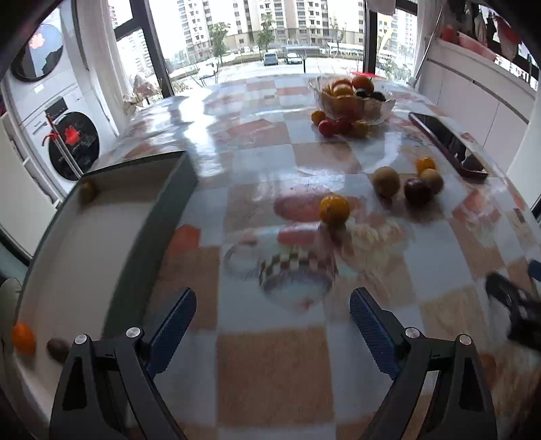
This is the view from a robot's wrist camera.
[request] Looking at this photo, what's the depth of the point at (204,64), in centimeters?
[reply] The point at (204,64) sits about 223 centimeters away.
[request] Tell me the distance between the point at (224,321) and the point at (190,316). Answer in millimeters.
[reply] approx 24 millimeters
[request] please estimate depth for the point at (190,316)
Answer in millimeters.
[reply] I'd say 102 millimeters.
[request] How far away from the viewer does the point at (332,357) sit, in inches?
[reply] I'd estimate 4 inches.
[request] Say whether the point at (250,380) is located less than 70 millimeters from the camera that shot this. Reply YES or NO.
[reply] NO
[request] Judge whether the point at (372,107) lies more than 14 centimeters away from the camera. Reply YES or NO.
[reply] YES
